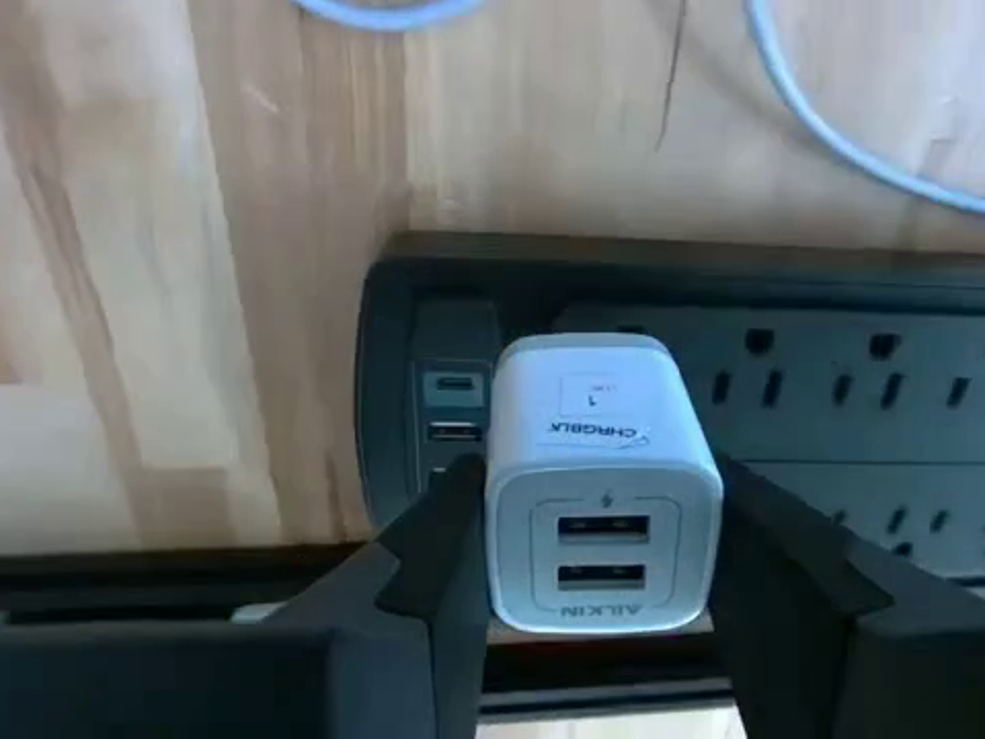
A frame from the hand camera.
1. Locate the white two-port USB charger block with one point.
(596,483)
